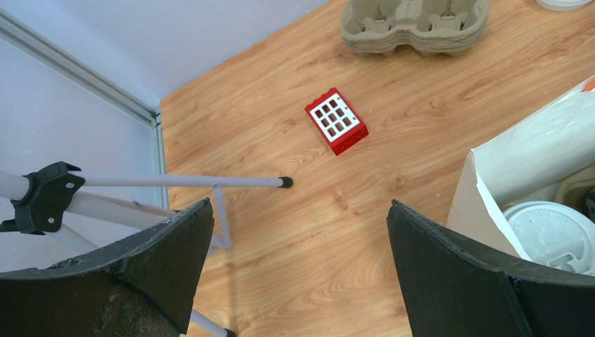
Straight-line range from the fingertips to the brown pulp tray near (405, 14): 42.9 cm.
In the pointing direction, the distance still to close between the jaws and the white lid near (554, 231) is 4.3 cm.
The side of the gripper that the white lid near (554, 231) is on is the right.
